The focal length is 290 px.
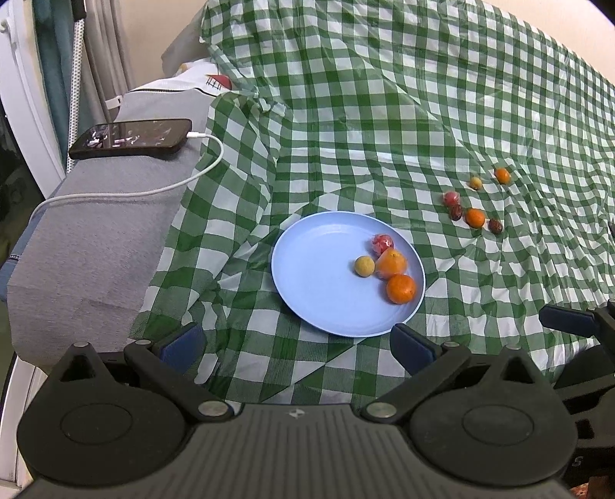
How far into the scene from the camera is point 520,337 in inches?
11.94

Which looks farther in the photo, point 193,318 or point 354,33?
point 354,33

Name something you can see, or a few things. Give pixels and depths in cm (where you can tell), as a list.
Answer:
- small yellow fruit (364,265): 36.4 cm
- red fruit (383,243): 38.4 cm
- light blue plate (319,269): 37.8 cm
- black phone (133,138): 28.4 cm
- white cable (135,194)
- wrapped orange fruit (391,263): 35.6 cm

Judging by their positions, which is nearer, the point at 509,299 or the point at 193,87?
the point at 509,299

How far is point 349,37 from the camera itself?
505 mm

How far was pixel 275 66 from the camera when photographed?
0.547 meters

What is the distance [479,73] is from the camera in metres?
0.521

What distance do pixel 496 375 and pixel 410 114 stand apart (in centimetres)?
59.8

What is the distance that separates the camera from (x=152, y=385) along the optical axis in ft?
0.223

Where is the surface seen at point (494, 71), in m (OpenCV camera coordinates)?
(0.524, -0.493, 0.507)

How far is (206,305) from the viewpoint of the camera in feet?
0.925

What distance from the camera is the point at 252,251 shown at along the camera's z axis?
381mm

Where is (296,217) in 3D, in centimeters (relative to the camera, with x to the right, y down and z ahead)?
(-0.3, -5.7, 42.6)

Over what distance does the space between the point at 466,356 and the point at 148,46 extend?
1104 mm

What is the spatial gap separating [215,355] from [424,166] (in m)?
0.553

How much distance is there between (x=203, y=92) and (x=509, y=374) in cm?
53.1

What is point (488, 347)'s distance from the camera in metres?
0.303

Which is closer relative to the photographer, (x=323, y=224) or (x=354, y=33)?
(x=323, y=224)
